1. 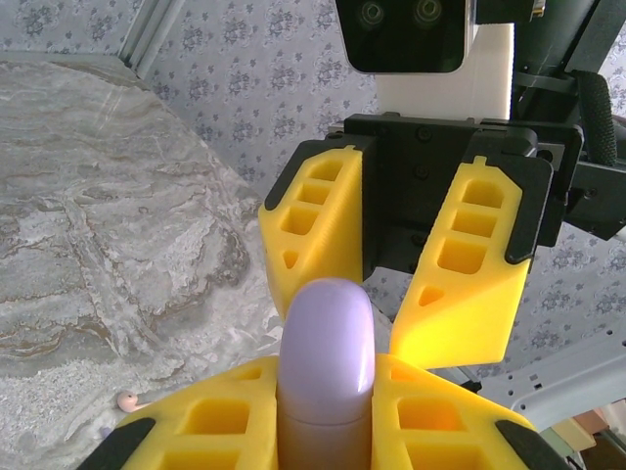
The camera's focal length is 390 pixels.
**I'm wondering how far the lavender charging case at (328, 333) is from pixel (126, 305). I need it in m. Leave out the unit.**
0.375

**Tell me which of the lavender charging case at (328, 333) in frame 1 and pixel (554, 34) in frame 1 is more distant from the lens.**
pixel (554, 34) in frame 1

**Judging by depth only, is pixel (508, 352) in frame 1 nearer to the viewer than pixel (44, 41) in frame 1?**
no

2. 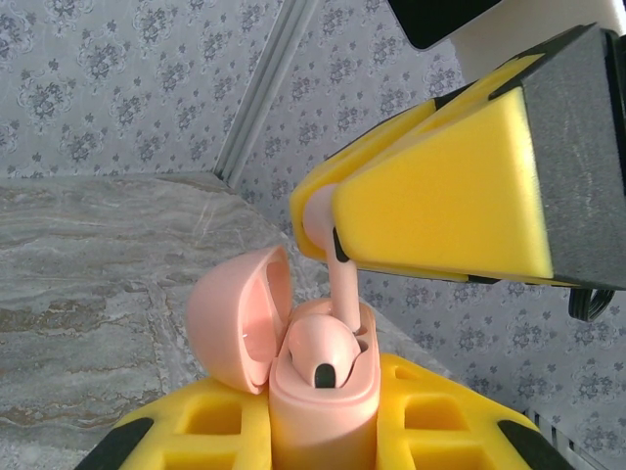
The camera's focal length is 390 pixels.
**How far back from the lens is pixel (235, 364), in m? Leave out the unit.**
0.063

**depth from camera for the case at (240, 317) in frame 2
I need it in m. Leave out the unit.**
0.063

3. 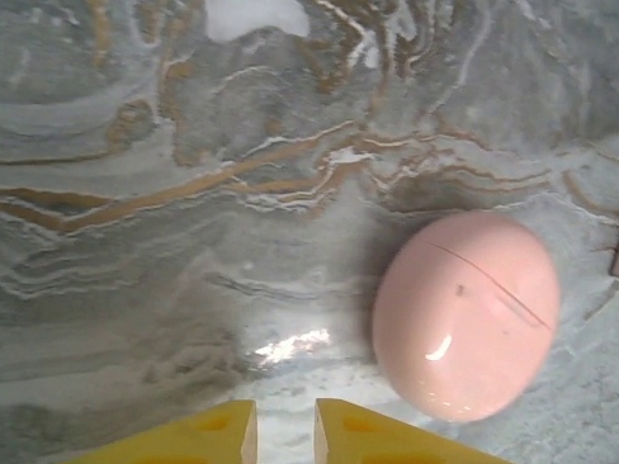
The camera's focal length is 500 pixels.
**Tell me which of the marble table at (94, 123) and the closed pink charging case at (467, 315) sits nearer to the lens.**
marble table

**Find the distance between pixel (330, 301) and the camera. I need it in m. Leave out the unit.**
0.113

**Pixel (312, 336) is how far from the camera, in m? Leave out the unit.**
0.112

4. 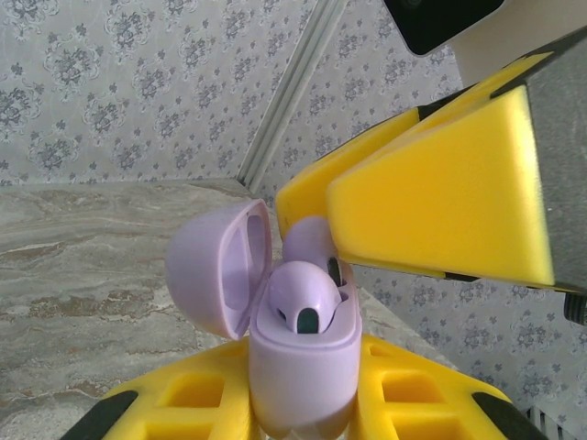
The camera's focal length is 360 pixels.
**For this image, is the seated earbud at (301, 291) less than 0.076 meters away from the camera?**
yes

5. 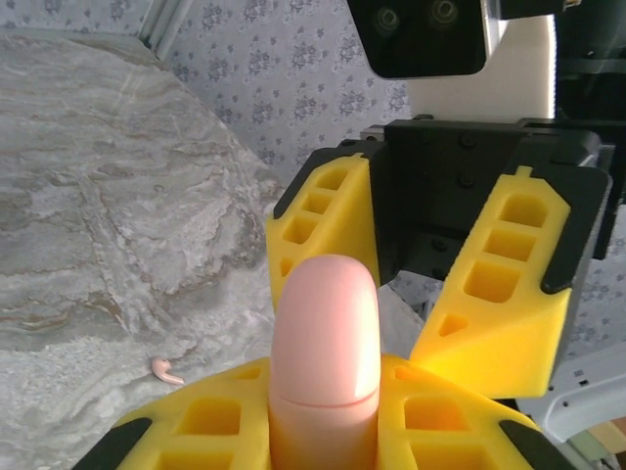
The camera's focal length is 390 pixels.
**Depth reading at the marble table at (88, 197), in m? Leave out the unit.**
0.401

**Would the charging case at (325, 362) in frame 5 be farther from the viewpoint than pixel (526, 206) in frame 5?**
no

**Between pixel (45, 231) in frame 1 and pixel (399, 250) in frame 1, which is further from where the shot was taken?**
pixel (45, 231) in frame 1

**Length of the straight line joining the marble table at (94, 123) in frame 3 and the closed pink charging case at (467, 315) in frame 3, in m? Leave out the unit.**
0.082

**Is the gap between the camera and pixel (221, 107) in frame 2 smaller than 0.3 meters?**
no

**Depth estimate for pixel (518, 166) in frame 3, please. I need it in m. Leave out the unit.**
0.139

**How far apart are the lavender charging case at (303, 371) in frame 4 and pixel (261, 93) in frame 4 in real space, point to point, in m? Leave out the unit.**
0.770

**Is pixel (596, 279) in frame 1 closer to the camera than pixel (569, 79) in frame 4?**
no

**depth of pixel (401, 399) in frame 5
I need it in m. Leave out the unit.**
0.069

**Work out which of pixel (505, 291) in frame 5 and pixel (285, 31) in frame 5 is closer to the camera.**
pixel (505, 291) in frame 5

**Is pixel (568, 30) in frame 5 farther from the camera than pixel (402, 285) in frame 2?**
no

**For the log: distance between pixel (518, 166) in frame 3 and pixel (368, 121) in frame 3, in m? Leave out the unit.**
0.052

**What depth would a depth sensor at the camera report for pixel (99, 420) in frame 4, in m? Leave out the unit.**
0.054

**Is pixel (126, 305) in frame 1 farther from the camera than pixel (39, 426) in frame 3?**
yes

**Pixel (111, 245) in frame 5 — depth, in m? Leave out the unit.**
0.384

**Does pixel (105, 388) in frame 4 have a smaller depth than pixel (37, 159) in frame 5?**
yes

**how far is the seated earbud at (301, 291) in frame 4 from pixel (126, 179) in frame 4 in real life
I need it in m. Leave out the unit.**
0.647

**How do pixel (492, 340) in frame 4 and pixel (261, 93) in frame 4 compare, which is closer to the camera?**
pixel (492, 340) in frame 4

